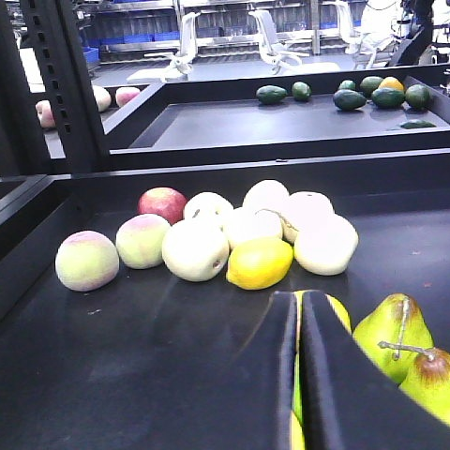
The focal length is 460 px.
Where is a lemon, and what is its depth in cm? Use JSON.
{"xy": [261, 262], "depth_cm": 57.8}
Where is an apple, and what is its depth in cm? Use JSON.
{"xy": [87, 262], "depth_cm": 60.3}
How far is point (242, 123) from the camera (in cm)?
132.9
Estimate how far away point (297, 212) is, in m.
0.665
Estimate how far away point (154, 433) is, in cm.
6.1
